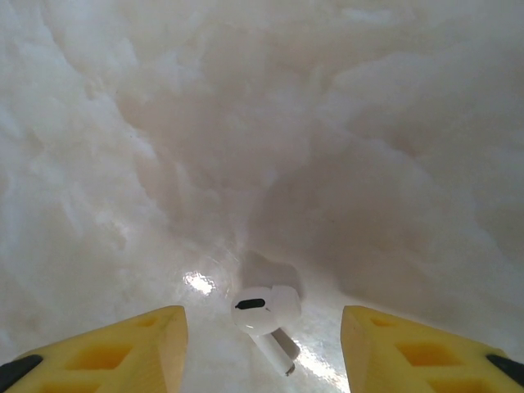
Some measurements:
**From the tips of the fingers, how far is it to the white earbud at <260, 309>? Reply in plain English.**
Distance from the claw tips to the white earbud at <260, 309> is estimated at 0.8cm.

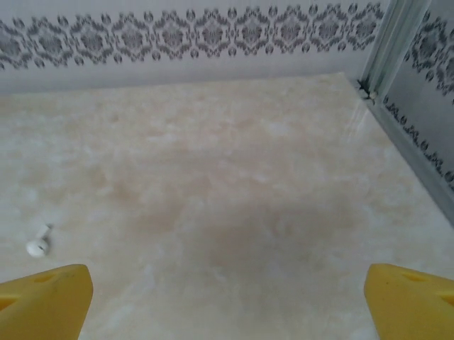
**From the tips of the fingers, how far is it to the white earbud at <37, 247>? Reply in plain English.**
Distance from the claw tips to the white earbud at <37, 247> is estimated at 24.7cm.

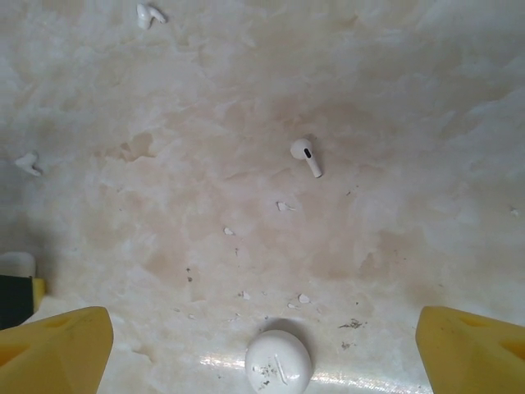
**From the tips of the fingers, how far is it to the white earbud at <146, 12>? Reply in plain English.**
Distance from the claw tips to the white earbud at <146, 12> is estimated at 33.6cm.

